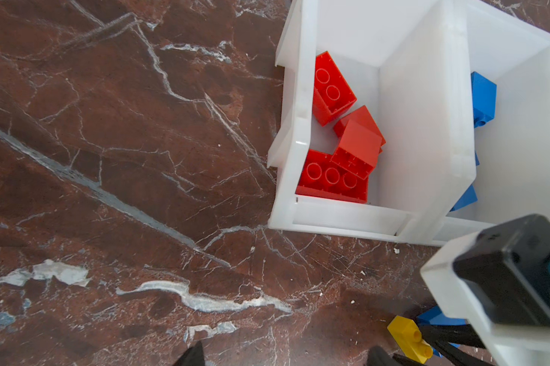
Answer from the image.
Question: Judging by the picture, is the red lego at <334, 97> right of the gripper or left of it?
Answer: right

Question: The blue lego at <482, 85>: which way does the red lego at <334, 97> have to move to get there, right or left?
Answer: right

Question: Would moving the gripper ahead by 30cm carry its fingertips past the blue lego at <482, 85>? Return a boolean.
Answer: true

